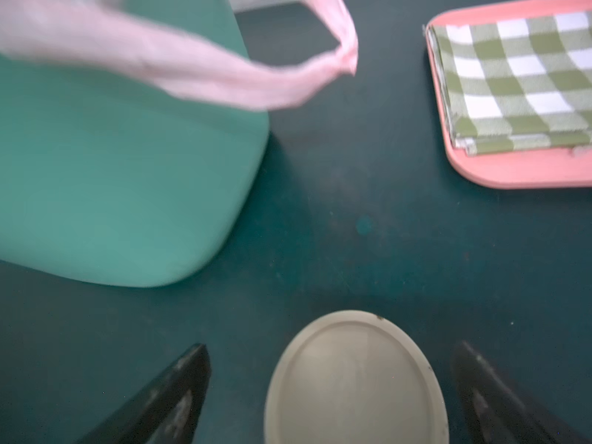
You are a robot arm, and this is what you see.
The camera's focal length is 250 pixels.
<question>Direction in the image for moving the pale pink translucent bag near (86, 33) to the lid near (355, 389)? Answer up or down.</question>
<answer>Down.</answer>
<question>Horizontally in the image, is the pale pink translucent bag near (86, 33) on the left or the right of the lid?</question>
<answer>Left.</answer>
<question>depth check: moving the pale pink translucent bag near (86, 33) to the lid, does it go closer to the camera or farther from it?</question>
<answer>Farther.</answer>
